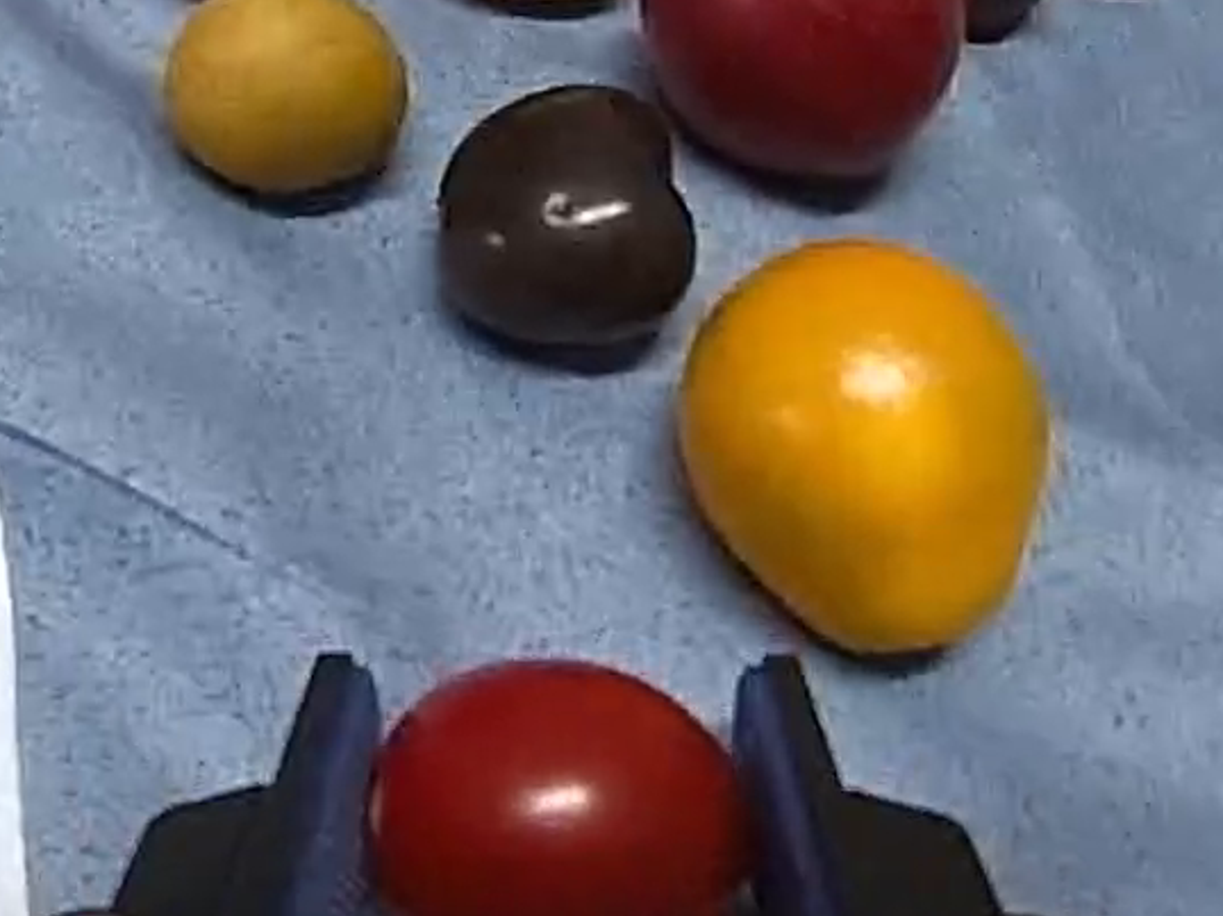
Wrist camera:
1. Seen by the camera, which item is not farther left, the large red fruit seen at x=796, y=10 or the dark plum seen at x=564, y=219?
the large red fruit
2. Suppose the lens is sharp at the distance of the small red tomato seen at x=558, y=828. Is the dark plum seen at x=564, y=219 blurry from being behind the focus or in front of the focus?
behind the focus
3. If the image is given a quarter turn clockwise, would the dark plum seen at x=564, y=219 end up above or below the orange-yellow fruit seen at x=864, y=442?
above
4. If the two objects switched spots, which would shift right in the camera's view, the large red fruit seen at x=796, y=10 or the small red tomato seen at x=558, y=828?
the small red tomato
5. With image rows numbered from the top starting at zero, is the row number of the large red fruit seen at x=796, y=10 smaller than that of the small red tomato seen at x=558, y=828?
yes
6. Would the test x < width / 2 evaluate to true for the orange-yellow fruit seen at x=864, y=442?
no
